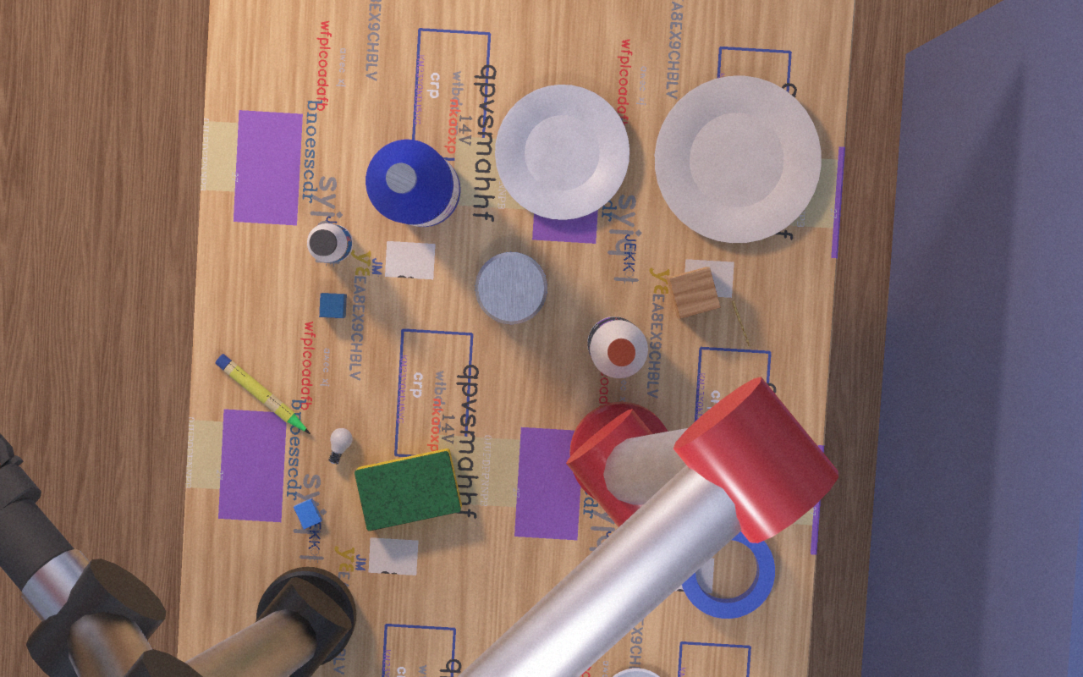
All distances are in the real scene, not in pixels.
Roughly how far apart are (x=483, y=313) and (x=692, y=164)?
1.000ft

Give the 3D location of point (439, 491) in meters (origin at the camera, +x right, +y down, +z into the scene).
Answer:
(-0.120, 0.180, 1.931)

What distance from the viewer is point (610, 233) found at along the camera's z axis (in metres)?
1.947

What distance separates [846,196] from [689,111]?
3.295ft

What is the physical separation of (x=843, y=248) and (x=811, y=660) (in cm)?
73.3

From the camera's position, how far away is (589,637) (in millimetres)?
1369

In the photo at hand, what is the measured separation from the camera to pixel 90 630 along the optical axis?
1475 mm

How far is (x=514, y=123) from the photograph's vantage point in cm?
192.6

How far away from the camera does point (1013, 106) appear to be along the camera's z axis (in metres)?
2.166

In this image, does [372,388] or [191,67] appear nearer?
[372,388]

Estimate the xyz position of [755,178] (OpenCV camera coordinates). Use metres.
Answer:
(0.253, -0.190, 1.939)

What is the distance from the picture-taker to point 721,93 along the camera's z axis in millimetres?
1926

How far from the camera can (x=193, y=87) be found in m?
2.856

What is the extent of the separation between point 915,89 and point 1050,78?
757 mm

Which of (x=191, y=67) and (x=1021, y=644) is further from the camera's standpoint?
(x=191, y=67)

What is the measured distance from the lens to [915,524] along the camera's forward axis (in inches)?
101.09

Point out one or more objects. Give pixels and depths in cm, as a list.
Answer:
- cube [332,305]: 192.4 cm
- can [511,288]: 191.5 cm
